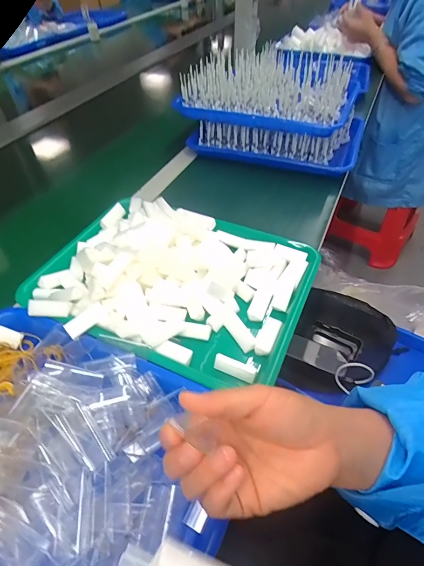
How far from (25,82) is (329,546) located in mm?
2372

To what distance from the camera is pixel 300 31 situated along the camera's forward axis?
124.9cm

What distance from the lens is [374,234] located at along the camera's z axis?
1512 millimetres

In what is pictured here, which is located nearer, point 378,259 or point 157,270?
point 157,270

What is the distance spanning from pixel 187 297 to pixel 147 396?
132mm

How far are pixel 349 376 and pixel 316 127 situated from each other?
1.480ft

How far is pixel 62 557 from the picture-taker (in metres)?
0.250

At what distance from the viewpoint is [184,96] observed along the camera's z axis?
69.0 cm

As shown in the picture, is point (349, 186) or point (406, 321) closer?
point (406, 321)

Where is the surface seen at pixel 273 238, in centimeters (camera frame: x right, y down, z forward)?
(8.8, -6.4, 50.1)

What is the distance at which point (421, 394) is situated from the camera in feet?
0.947

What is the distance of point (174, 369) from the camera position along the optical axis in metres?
0.356

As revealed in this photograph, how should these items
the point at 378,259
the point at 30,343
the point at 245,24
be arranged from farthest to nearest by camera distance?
the point at 378,259 → the point at 245,24 → the point at 30,343

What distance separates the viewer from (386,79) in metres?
1.083

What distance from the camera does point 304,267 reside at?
458 mm

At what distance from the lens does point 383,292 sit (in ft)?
3.051

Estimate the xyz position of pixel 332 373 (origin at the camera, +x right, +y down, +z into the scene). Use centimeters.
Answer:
(21.6, 16.3, 62.4)

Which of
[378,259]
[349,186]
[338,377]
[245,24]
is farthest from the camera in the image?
[378,259]

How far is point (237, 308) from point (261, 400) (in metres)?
0.200

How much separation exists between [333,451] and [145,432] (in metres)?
0.174

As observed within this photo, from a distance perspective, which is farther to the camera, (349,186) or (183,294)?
(349,186)

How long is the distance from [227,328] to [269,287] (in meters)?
0.081

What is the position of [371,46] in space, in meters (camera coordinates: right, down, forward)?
(0.530, -0.787, 1.156)
